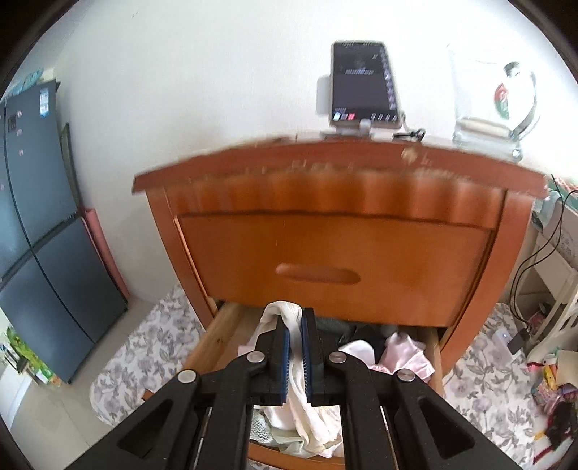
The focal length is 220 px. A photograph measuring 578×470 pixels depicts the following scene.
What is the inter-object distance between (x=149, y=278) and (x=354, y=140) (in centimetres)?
142.5

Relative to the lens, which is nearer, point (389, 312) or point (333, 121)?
point (333, 121)

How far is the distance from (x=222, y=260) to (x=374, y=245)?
19.3cm

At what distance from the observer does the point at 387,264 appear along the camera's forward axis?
0.22m

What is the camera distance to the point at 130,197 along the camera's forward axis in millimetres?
841

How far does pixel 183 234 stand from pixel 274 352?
0.847 feet

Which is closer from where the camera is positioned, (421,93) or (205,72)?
(421,93)

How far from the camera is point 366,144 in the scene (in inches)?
5.55

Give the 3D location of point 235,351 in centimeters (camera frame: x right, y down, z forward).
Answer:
(-10.2, 17.4, 36.1)

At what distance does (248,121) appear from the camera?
1.735 feet

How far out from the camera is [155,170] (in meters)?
0.21

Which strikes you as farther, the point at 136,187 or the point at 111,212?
the point at 111,212

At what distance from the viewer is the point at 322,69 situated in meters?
0.40

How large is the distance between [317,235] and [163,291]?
1.31 meters

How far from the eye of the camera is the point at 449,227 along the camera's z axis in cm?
17.2

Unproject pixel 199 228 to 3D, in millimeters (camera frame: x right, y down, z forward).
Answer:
(-122, -34, 269)

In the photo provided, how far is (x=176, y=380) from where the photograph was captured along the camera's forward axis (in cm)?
6.0
